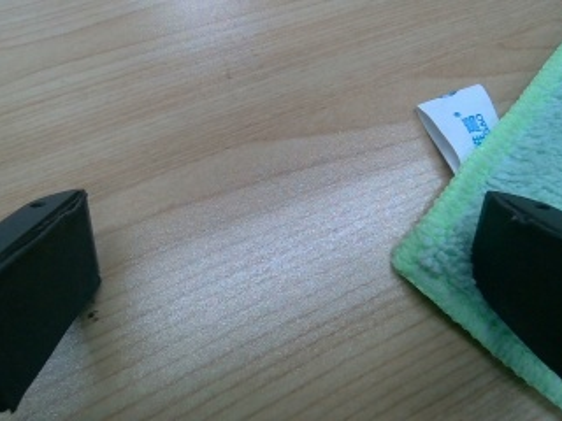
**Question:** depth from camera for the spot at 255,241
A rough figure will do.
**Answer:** About 10 centimetres.

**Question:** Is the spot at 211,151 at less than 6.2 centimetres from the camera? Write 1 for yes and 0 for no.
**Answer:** 0

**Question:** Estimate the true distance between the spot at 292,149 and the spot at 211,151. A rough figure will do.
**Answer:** About 2 centimetres.

